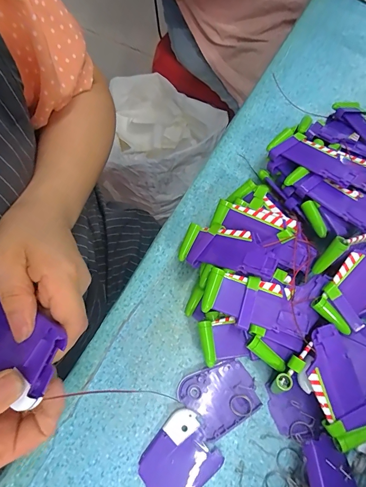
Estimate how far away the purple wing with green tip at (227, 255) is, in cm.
28.7
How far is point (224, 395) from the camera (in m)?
0.28
